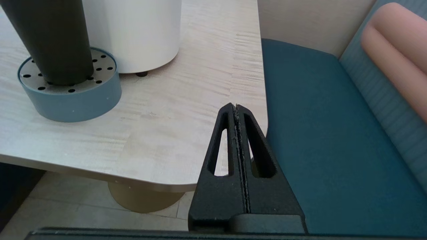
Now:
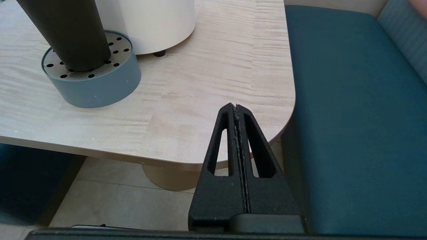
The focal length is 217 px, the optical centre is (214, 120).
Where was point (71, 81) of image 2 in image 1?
[49, 94]
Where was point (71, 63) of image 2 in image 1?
[51, 76]
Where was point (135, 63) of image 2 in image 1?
[117, 81]
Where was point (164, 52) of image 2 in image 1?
[146, 72]
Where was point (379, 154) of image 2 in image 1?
[340, 182]
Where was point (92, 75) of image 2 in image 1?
[73, 90]
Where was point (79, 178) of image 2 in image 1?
[34, 195]
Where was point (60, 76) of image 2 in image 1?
[38, 88]
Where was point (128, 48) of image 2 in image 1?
[112, 67]
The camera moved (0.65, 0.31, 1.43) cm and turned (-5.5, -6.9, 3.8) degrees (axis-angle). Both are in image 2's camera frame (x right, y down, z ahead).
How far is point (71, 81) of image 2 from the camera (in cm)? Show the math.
In image 1: (49, 94)
Lens distortion: small
Corrected for the turn = (49, 94) rotated by (5.5, 6.9, -3.8) degrees = (83, 85)
Disparity in x = 83 - 71 = 12 px
Pixels from centre = 83 - 214 = -131 px
Depth = (focal length × move right - pixels from centre × move ahead) / disparity = (217 × 0.65 - (-131) × 1.43) / 12 = (141.05 - (-187.33)) / 12 = 328.38 / 12 = 27.4 cm
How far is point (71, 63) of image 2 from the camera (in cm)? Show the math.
In image 1: (51, 76)
Lens distortion: small
Corrected for the turn = (51, 76) rotated by (5.5, 6.9, -3.8) degrees = (83, 68)
Disparity in x = 83 - 71 = 12 px
Pixels from centre = 83 - 214 = -131 px
Depth = (focal length × move right - pixels from centre × move ahead) / disparity = (217 × 0.65 - (-131) × 1.43) / 12 = (141.05 - (-187.33)) / 12 = 328.38 / 12 = 27.4 cm
